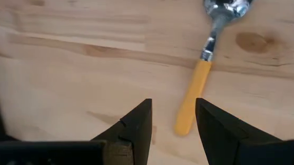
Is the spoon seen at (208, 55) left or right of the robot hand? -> Right
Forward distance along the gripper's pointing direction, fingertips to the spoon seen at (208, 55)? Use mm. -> Roughly 67 mm
